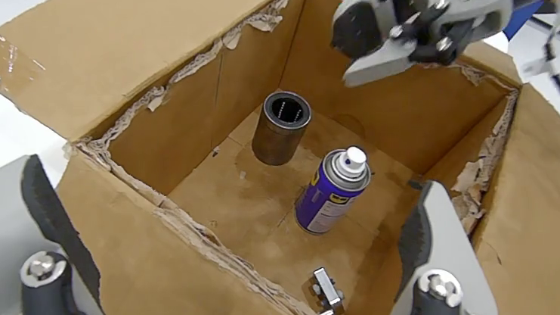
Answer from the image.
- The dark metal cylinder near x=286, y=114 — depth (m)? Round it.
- Approximately 0.40 metres.
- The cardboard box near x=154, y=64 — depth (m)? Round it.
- Approximately 0.25 metres.
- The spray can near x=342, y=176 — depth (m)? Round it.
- Approximately 0.30 metres.
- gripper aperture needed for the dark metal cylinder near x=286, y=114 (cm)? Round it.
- Approximately 5 centimetres.
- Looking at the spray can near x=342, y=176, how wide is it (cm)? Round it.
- Approximately 4 centimetres.
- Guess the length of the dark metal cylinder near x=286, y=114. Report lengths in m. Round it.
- Approximately 0.08 metres.
